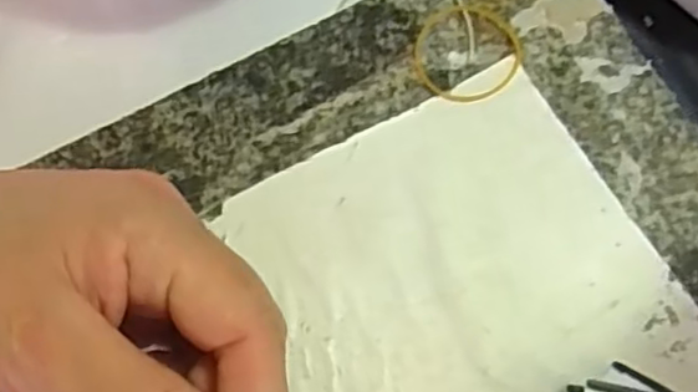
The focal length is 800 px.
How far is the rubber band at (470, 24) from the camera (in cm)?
34.2
